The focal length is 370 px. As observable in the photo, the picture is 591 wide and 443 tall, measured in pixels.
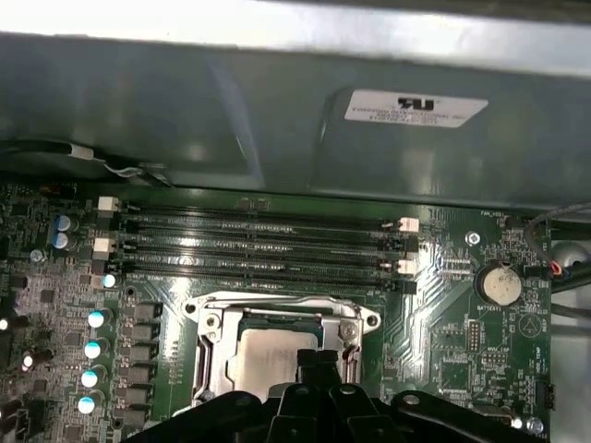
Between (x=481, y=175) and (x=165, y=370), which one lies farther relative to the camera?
(x=165, y=370)

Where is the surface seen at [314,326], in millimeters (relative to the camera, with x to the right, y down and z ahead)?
(11, 51, 185)

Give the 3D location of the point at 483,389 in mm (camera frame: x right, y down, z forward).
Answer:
(99, 85, 189)

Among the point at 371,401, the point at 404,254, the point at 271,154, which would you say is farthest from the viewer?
the point at 404,254

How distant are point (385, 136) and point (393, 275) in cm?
9.6

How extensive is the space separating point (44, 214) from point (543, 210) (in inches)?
10.37

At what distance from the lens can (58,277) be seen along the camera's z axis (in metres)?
0.189

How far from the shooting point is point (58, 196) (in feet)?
0.633

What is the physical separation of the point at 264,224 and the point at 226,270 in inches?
1.21

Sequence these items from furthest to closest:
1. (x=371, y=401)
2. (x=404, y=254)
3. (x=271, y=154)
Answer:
(x=404, y=254) > (x=271, y=154) > (x=371, y=401)

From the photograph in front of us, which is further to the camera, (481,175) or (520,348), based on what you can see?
(520,348)

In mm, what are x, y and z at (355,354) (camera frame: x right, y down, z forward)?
(31, 65, 183)

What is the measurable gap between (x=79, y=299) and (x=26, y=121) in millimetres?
104

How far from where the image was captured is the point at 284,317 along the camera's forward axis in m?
0.186

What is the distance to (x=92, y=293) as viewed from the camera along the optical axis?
0.619 feet

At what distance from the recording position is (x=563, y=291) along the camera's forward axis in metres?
0.206

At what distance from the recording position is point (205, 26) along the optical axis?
0.154ft

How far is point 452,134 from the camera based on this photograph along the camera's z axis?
100mm

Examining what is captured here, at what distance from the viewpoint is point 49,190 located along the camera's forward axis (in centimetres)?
19.3

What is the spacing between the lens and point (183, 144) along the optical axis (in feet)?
0.436

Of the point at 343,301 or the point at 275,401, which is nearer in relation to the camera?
the point at 275,401

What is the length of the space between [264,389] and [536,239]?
16.4cm

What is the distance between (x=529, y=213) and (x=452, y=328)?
2.91 inches
